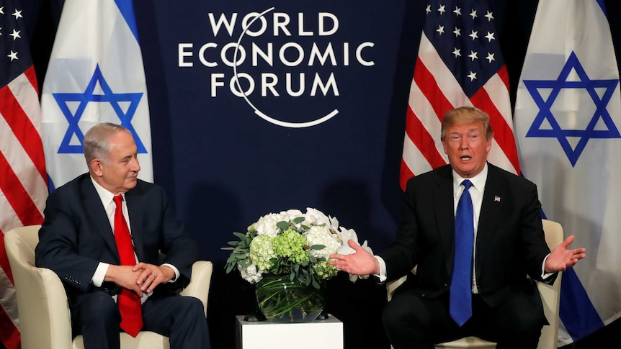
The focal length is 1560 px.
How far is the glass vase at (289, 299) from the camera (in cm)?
712.5
